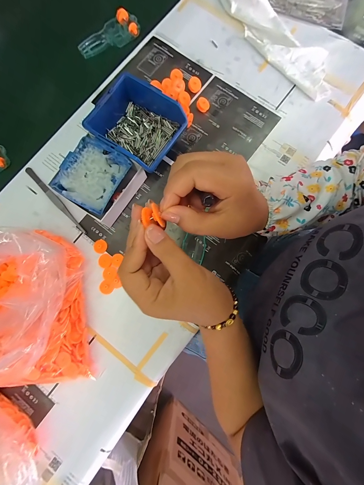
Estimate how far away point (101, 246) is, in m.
0.345
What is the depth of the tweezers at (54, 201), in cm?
35.4
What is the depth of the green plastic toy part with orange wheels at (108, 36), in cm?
41.7
